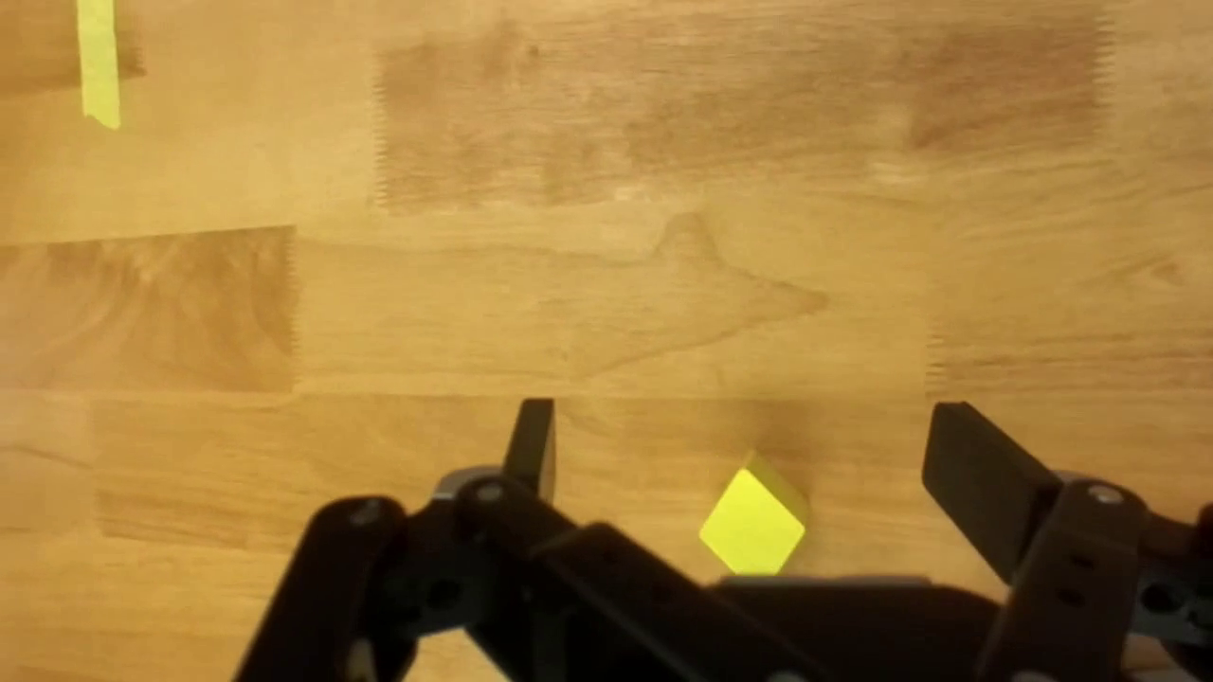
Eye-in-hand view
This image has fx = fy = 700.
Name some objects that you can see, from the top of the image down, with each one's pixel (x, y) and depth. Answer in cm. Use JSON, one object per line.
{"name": "yellow tape strip", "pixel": [98, 74], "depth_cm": 34.9}
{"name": "yellow cube", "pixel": [756, 526], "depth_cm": 22.8}

